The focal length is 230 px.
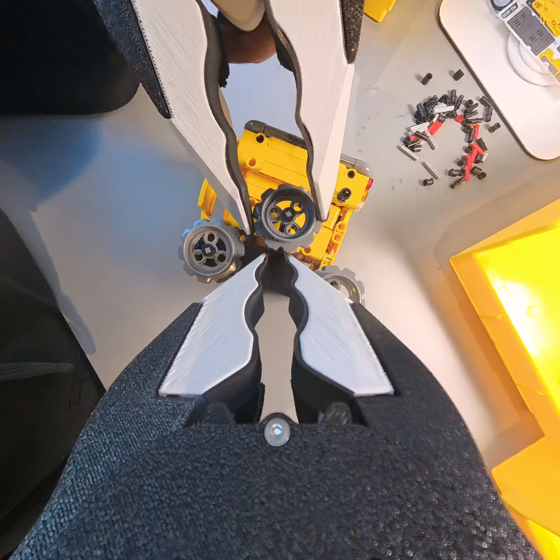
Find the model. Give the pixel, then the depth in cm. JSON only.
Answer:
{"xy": [272, 157], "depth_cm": 15.4}

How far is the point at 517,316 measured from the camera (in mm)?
206

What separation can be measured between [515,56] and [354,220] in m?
0.27

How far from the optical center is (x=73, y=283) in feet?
0.75

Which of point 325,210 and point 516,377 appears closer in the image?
point 325,210

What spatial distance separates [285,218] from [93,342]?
228 mm

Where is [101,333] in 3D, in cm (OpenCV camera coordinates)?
(-17.4, 5.2, 22.9)

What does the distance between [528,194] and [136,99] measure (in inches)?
17.55

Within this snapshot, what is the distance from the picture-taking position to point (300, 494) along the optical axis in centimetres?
4.3

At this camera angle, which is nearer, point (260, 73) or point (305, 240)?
point (305, 240)

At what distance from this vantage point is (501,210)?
268 millimetres

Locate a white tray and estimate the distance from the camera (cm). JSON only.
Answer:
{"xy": [472, 60], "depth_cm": 27.1}

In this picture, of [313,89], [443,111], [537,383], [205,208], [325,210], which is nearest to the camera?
[313,89]

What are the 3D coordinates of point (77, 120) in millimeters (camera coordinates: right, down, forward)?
(-206, -162, 239)

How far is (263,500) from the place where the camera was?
0.04 metres

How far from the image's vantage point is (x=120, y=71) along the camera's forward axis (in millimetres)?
229

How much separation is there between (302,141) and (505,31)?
0.34 m

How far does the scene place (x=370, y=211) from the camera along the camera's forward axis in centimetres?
25.7

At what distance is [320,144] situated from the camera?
105 millimetres
